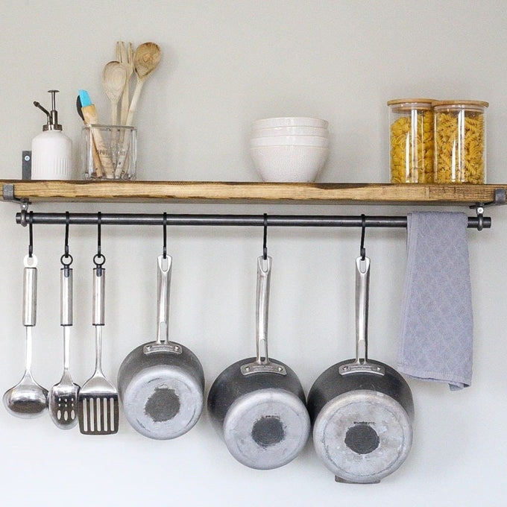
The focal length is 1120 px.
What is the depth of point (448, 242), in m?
2.063
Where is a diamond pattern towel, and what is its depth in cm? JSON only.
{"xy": [437, 301], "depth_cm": 205.4}
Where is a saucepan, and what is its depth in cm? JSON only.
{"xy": [361, 408], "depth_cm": 205.1}
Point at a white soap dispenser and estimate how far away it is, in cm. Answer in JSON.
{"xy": [51, 148], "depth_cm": 205.4}
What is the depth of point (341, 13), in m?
2.203
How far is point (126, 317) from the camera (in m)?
2.185
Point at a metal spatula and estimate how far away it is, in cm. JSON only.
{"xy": [98, 385], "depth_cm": 210.5}
